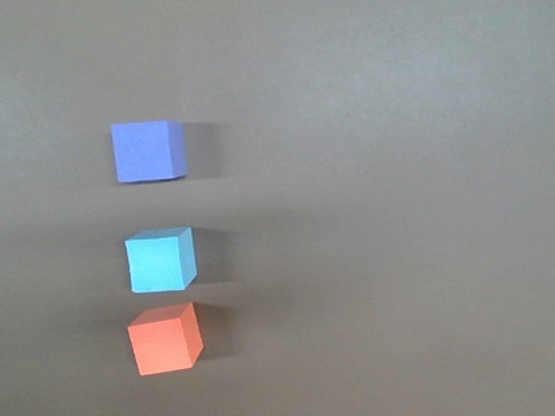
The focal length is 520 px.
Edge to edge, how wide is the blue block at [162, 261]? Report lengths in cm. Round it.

roughly 7 centimeters

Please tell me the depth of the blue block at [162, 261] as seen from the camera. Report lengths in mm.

roughly 560 millimeters

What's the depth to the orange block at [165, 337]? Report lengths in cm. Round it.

roughly 58 centimeters

